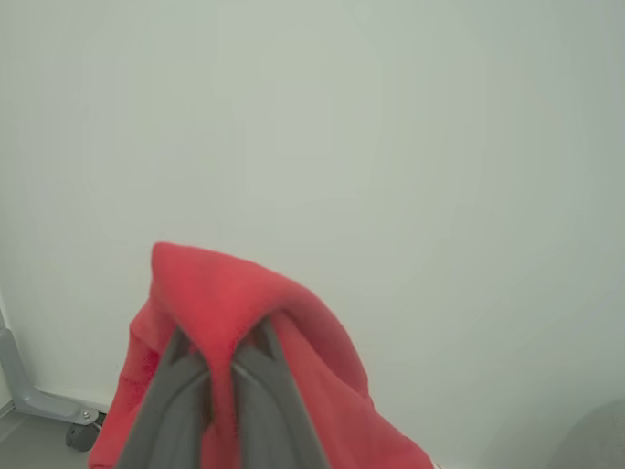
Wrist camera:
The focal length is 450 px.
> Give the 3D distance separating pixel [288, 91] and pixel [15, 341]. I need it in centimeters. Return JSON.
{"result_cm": 75.7}
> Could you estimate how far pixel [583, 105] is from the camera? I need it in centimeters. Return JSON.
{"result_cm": 55.0}
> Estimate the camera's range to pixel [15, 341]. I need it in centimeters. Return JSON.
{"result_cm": 83.7}
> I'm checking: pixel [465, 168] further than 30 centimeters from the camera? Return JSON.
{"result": true}
